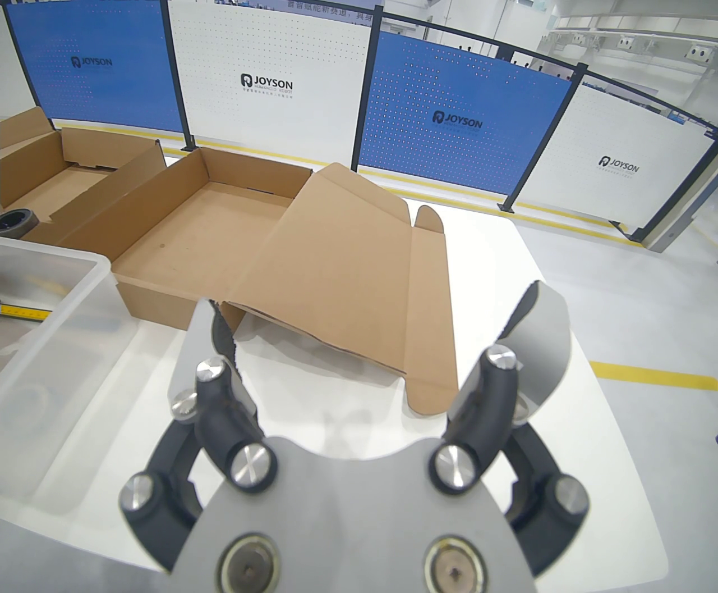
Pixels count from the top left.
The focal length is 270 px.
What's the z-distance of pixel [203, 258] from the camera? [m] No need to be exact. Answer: 0.38
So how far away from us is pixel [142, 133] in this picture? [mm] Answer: 2335
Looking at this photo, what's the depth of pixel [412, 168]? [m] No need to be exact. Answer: 2.39
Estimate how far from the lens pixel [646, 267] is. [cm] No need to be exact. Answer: 214
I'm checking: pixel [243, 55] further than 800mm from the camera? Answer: yes
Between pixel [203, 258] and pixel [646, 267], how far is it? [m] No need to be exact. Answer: 3.20
